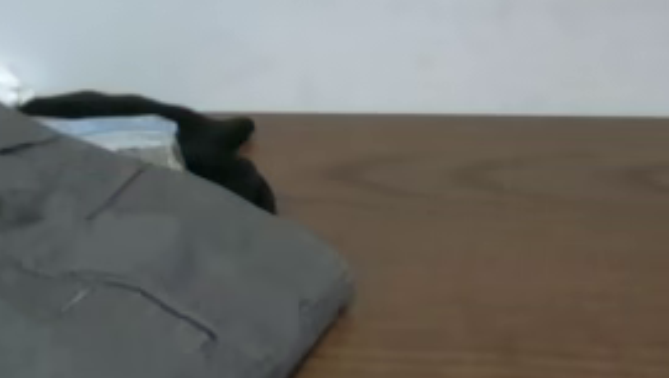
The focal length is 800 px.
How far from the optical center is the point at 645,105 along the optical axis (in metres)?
0.609

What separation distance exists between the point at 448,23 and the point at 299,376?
1.057 ft

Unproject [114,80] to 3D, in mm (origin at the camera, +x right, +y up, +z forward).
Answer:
(-163, 81, 631)

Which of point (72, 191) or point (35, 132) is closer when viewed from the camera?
point (72, 191)

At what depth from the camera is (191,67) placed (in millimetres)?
622

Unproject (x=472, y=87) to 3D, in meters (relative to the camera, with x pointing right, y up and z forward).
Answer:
(0.107, 0.077, 0.613)

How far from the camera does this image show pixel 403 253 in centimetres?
45.4

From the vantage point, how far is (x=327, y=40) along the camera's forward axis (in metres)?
0.604

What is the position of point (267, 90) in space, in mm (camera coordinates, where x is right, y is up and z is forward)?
(-49, 74, 625)

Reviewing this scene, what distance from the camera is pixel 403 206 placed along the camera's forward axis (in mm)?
500

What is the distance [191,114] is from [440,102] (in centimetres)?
18.6

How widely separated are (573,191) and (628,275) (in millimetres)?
96

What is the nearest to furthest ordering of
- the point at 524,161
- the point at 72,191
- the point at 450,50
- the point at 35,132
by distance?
the point at 72,191 < the point at 35,132 < the point at 524,161 < the point at 450,50

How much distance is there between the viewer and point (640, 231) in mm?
465

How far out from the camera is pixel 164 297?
349mm

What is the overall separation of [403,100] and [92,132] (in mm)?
228

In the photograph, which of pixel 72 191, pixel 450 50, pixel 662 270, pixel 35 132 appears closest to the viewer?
pixel 662 270

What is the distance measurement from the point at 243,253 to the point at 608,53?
0.346 meters

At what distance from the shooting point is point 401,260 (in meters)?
0.447

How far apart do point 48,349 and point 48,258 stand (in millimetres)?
83

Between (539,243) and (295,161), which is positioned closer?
(539,243)

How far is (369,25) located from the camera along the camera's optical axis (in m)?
0.596

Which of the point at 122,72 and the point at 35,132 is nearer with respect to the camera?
the point at 35,132
